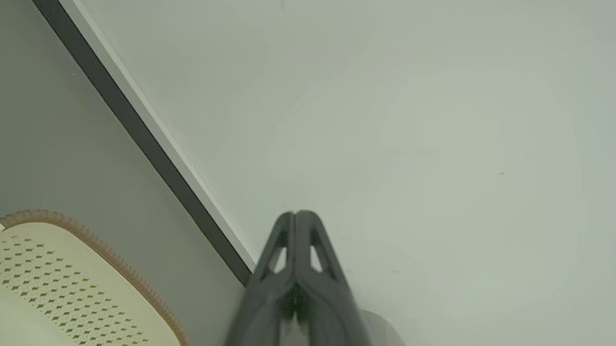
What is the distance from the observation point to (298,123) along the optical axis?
2.106 feet

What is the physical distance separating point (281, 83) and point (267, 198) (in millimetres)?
233

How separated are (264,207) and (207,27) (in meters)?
0.343

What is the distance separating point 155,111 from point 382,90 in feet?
1.200

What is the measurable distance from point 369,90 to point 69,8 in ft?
1.457

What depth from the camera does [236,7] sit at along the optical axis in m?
0.537

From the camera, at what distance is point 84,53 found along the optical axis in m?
0.572

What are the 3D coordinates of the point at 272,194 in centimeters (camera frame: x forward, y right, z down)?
(73.4, -6.8, 4.3)

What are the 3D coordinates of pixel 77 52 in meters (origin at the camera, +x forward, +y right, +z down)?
(0.570, -0.344, -0.180)

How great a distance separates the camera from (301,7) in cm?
53.8

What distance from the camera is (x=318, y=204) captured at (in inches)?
28.90

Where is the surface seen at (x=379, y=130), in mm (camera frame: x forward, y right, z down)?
(651, 117, -69)

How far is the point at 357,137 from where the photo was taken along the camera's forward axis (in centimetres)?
65.8

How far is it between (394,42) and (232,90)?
0.818ft

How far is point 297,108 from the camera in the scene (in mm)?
626

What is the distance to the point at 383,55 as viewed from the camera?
57.8cm

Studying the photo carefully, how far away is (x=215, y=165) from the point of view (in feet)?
2.275
